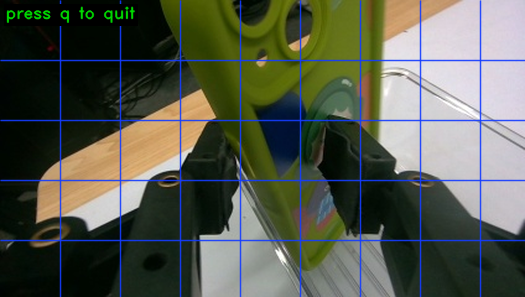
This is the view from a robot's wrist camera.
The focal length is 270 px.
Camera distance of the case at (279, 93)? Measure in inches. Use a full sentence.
The distance between the lens and the case at (279, 93) is 3.4 inches.
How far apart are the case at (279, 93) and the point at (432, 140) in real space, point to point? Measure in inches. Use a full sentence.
The direct distance between the case at (279, 93) and the point at (432, 140) works out to 6.2 inches.
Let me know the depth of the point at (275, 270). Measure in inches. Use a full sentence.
The point at (275, 270) appears at a camera distance of 6.1 inches.
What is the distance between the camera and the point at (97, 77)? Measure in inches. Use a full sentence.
The image puts the point at (97, 77) at a depth of 62.4 inches.
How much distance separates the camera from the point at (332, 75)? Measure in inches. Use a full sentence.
Along the camera's viewing axis, the point at (332, 75) is 4.1 inches out.
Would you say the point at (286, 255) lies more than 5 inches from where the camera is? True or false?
true
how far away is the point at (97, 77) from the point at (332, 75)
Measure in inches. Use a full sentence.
The distance separating the point at (332, 75) and the point at (97, 77) is roughly 72.2 inches.
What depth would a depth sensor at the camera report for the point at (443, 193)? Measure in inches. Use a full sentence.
Looking through the camera, the point at (443, 193) is about 2.7 inches away.
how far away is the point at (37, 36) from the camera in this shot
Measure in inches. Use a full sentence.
Relative to the camera, the point at (37, 36) sits at a depth of 50.4 inches.
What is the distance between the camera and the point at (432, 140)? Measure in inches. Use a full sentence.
Judging by eye, the point at (432, 140) is 7.5 inches from the camera.
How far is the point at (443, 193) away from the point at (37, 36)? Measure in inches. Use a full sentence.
The distance of the point at (443, 193) from the point at (37, 36) is about 68.6 inches.
